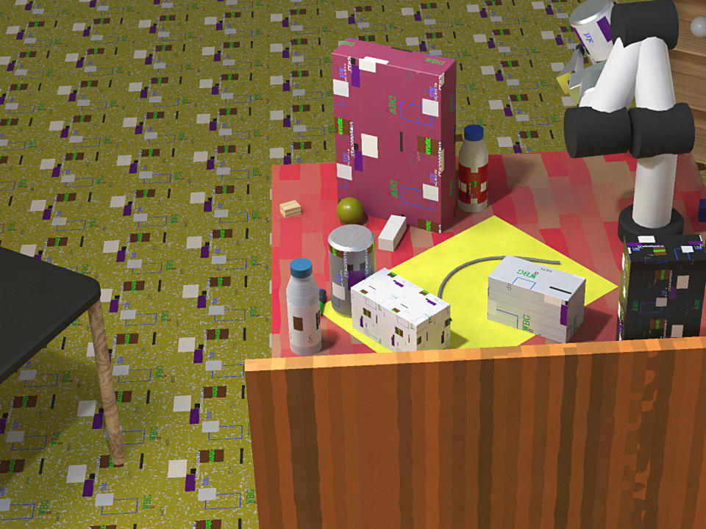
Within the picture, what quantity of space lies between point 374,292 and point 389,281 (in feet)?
0.11

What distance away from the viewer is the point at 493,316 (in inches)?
86.88

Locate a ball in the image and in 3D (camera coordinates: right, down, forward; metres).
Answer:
(350, 211), at (-0.004, -0.082, 2.400)

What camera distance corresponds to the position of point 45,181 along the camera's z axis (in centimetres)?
424.6

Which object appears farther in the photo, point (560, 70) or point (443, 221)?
point (560, 70)

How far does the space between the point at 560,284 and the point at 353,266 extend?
0.29 m

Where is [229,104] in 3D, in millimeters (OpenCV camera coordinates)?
(-362, -470, 4563)

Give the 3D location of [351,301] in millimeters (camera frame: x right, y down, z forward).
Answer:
(-3, 53, 2209)

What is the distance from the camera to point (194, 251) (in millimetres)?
3945

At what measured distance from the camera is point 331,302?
2.24 m

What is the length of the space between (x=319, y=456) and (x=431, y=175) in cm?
72.0

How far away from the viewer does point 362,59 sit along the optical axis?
2.29 metres

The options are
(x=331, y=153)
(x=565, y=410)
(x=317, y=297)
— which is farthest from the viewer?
(x=331, y=153)

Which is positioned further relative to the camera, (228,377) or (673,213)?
(228,377)

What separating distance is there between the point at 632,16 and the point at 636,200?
0.28 meters

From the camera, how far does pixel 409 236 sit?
2.40 m

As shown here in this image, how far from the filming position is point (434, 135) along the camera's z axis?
7.557ft

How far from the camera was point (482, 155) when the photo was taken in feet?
7.85
